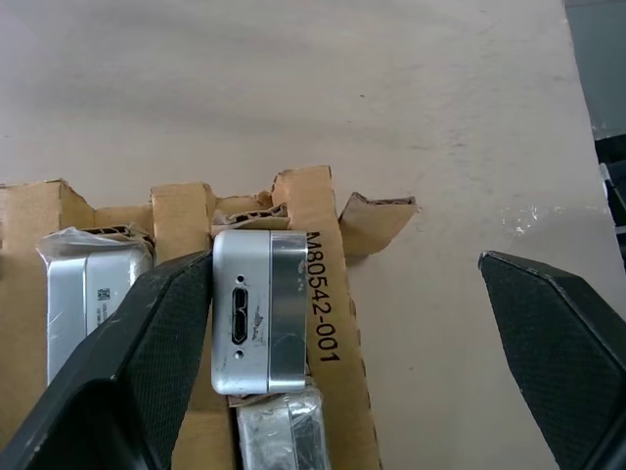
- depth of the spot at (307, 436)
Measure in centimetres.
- About 10.3 cm.
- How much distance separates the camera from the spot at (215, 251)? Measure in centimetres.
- Roughly 9.5 cm.
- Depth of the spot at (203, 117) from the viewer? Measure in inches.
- I'd estimate 6.7 in.
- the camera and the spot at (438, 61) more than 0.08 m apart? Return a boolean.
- true
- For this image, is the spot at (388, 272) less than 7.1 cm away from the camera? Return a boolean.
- false
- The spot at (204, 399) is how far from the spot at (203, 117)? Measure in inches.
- About 4.7 in, straight-line.
